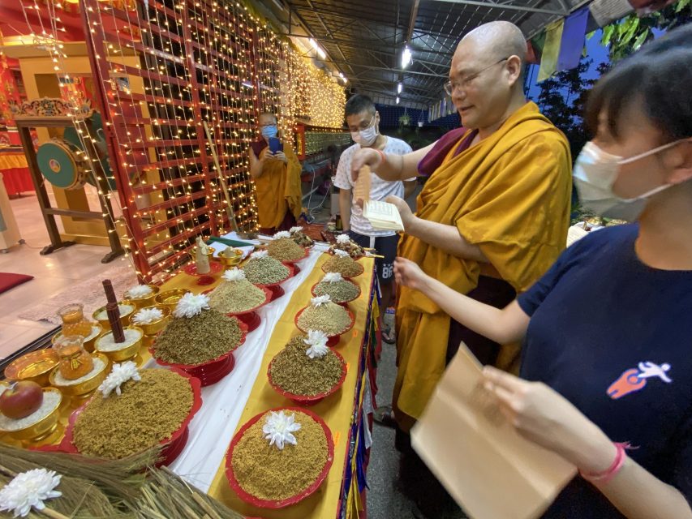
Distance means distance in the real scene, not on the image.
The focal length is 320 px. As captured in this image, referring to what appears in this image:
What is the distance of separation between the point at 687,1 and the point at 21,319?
5.52 m

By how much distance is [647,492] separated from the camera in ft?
1.77

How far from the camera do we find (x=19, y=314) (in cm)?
294

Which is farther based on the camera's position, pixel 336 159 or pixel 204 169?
pixel 336 159

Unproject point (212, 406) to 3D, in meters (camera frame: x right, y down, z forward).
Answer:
(-0.47, 0.52, 1.15)

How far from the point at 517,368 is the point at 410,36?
5898 mm

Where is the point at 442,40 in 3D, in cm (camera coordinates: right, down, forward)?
(190, -429, 632)

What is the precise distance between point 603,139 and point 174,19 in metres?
4.17

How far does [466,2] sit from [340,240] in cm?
332

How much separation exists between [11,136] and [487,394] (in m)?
13.0

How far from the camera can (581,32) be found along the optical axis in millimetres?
3060

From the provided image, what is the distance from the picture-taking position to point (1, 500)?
0.62 meters

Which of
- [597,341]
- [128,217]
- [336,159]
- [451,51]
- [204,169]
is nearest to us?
[597,341]

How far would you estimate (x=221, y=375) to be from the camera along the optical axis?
127 cm

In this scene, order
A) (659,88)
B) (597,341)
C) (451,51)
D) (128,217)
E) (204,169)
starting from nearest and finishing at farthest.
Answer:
(659,88) → (597,341) → (128,217) → (204,169) → (451,51)

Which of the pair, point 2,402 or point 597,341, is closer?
point 597,341

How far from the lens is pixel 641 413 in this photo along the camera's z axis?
59 centimetres

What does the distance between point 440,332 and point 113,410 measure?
3.95 ft

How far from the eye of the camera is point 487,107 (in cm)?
130

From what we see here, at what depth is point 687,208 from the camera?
585 millimetres

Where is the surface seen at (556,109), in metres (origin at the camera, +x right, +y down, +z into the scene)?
(2.72, -1.95, 4.15)

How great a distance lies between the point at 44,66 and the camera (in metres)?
4.60

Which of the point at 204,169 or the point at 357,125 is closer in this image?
the point at 357,125
